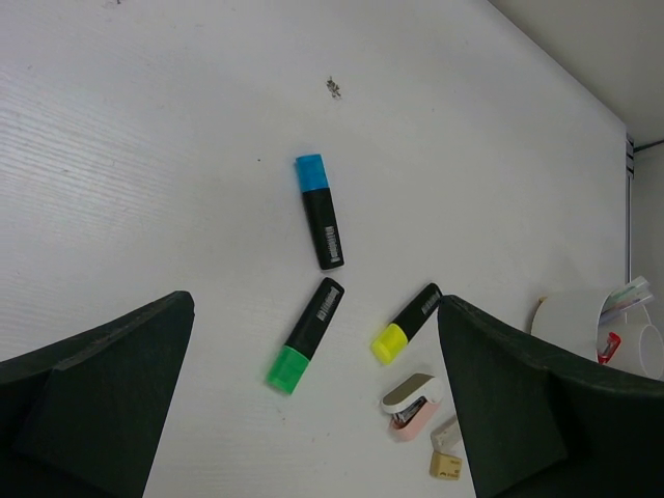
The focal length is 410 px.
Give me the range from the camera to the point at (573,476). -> 7.0cm, roughly.
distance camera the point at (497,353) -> 9.7cm or so.
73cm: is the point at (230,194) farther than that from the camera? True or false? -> False
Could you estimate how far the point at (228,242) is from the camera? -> 33.3cm from the camera.
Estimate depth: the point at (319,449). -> Maybe 35.3cm.
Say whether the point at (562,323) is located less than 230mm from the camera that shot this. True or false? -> False
